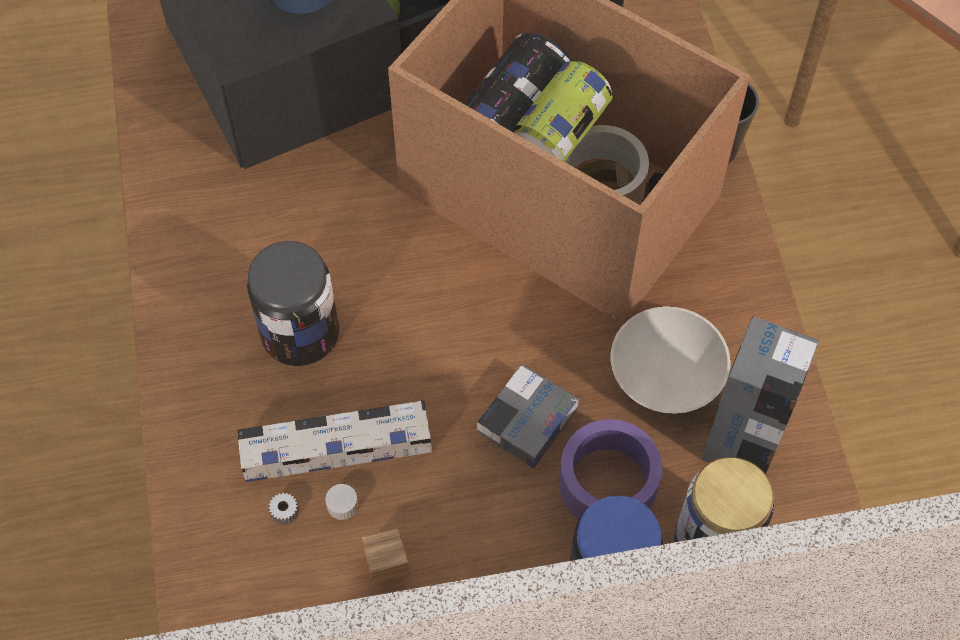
If I drew a straight line from the jar @ (725, 500) to the spot at pixel (343, 18), how long would it be?
a. 1.23 metres
b. 0.66 metres
b
How far from the camera would you say the bowl @ (670, 360) is?
a. 3.17 metres
b. 0.80 metres
c. 1.59 metres
d. 0.40 metres
c
What's the range from the camera to the spot at pixel (817, 411)?
a. 1.57 metres
b. 5.65 metres
c. 2.97 metres
a
If I'm looking through this camera, how far away is the jar @ (725, 500)?
a. 2.38 metres
b. 1.37 metres
b
